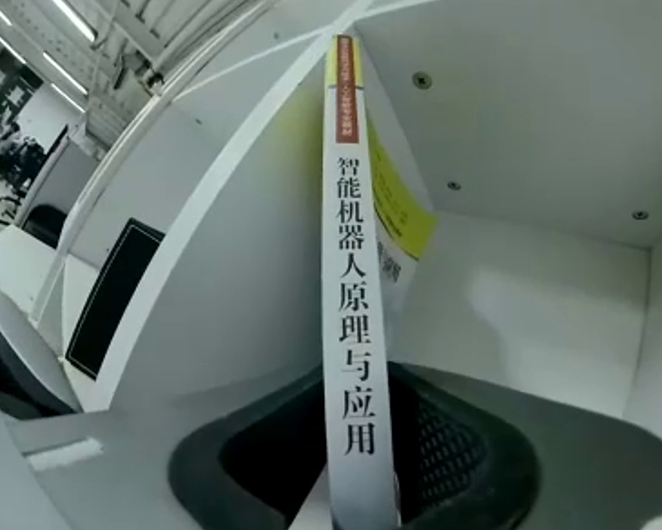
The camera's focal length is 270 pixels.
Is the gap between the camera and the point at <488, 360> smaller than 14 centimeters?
nope

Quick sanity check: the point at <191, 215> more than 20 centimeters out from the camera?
nope

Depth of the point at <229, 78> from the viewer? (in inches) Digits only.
11.0

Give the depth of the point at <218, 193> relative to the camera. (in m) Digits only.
0.125

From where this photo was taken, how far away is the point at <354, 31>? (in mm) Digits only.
149

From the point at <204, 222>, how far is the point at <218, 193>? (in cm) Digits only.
1.5

